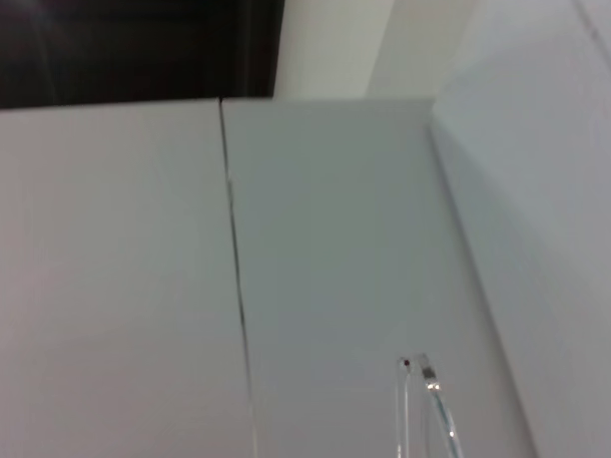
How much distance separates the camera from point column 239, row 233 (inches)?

34.6 in.

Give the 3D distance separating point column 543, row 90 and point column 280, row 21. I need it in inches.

70.7 in.

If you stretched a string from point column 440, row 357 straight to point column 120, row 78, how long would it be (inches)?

78.2 in.

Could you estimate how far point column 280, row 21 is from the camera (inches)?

91.8 in.

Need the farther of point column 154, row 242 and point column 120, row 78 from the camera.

Point column 120, row 78.

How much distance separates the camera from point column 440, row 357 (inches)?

33.6 in.

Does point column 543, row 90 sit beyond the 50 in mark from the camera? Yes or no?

No.

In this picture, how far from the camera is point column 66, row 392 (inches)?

30.5 in.

